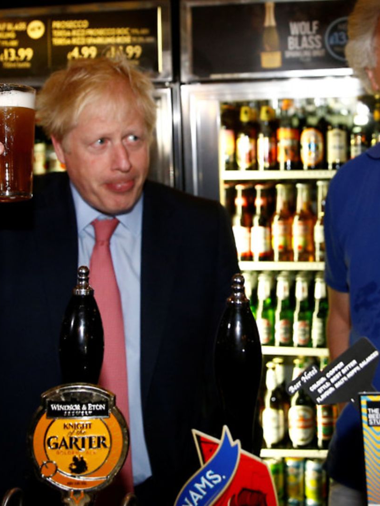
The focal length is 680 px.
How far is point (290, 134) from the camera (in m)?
2.979
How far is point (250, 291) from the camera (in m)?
3.096
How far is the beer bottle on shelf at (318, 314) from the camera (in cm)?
301.2
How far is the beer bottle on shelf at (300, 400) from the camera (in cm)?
294.3
